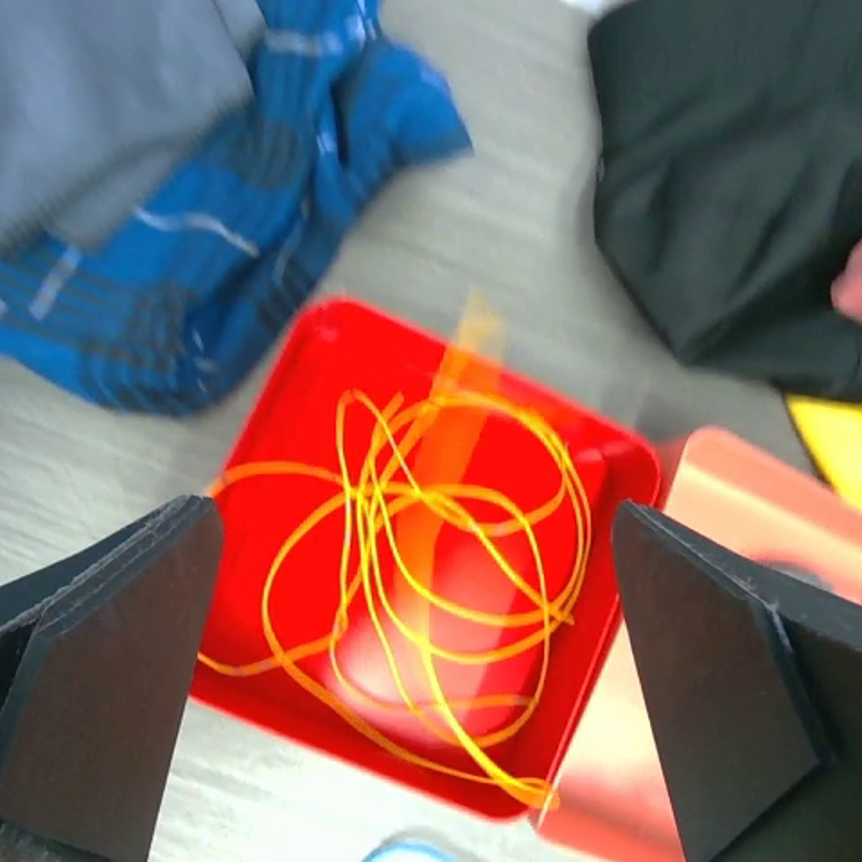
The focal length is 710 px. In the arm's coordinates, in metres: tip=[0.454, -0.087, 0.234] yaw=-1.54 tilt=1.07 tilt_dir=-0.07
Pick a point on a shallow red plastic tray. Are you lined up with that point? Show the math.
Shallow red plastic tray: pixel (343, 345)
Spot straight below the gripper: (346, 546)
Gap right in the picture ≈ -0.003 m
Gap up in the picture ≈ 0.103 m
Picture right, in the arm's axes = (cos(yaw), sin(yaw)) = (cos(-1.54), sin(-1.54)) = (0.031, -1.000)
Picture up, in the arm's axes = (-sin(yaw), cos(yaw)) = (1.000, 0.031)
Move = gap right × picture right + gap up × picture up = -0.003 × (0.031, -1.000) + 0.103 × (1.000, 0.031) = (0.103, 0.006) m
Target = tip + move = (0.454, -0.087) + (0.103, 0.006) = (0.557, -0.081) m
Distance to move = √(0.103² + 0.006²) = 0.103 m
Lined up (within 0.02 m)? 0.103 ≥ 0.02, so no
